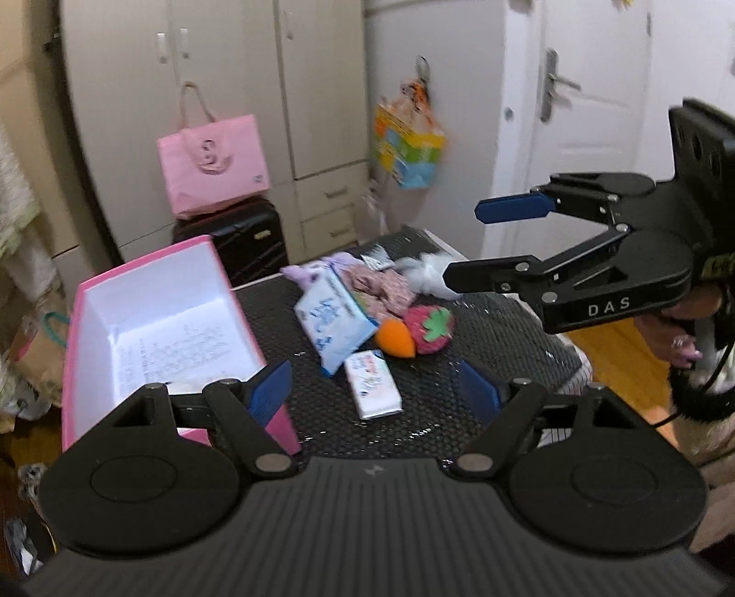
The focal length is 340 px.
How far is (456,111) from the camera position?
0.89 m

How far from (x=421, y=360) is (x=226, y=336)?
253 millimetres

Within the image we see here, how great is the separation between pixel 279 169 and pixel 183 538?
1.27m

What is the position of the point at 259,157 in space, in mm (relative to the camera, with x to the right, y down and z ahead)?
(-345, -391, 974)

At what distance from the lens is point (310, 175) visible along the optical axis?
1.27 m

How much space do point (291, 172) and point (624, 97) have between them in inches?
53.49

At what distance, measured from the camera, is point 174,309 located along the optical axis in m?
0.45

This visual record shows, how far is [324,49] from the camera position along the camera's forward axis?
3.318ft

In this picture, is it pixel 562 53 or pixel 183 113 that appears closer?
pixel 562 53

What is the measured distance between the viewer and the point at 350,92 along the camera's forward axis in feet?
3.85

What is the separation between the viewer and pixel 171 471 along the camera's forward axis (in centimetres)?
4.9

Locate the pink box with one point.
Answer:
(92, 294)

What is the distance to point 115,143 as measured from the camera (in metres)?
0.77

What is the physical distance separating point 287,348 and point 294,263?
3.481 ft

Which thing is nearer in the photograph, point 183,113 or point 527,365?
point 527,365

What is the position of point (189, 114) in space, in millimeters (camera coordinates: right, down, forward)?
(-572, -532, 875)

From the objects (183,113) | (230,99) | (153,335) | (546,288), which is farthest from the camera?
(230,99)

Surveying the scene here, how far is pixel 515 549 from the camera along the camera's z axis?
3.6 cm
